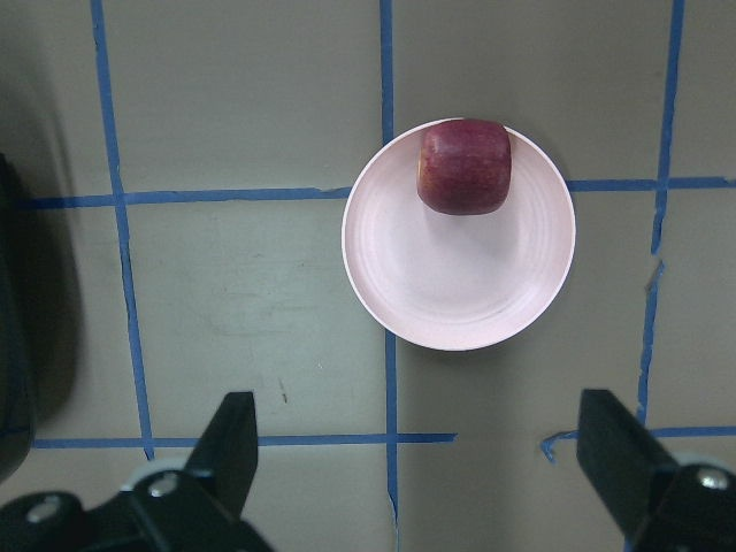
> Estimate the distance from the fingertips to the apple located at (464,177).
25.9 cm
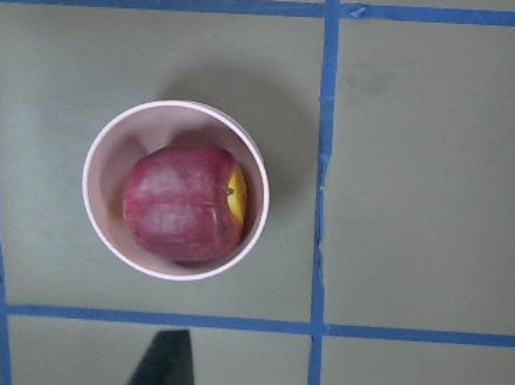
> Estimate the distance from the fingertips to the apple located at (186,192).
26.7 cm
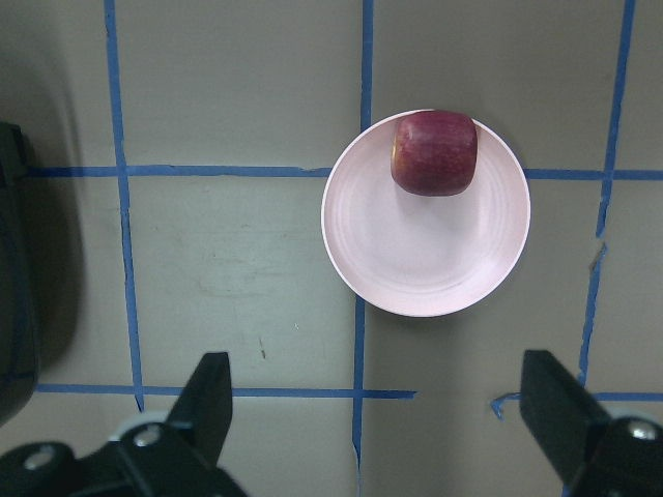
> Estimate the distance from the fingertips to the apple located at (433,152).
26.7 cm
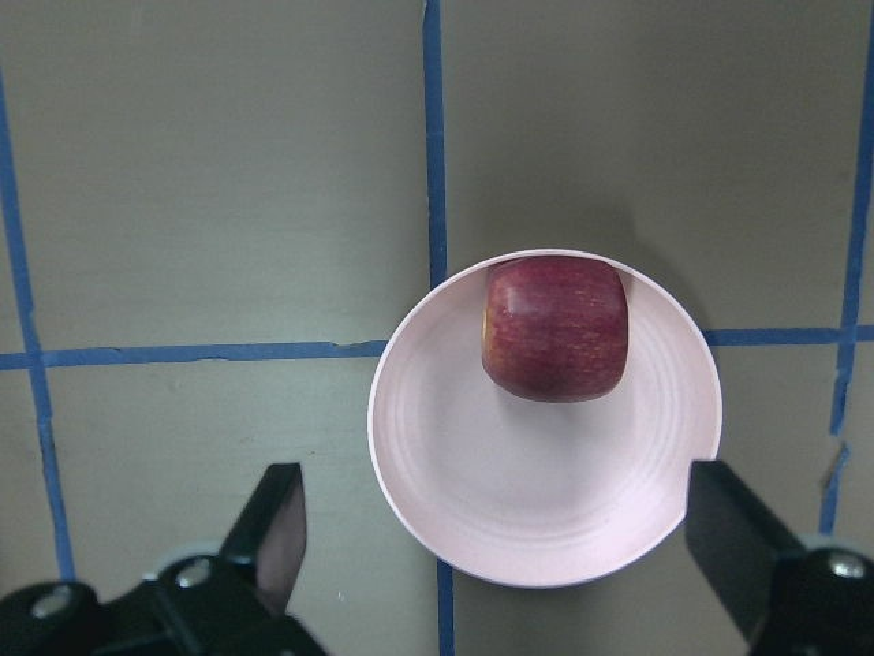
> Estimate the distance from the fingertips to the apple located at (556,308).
14.6 cm
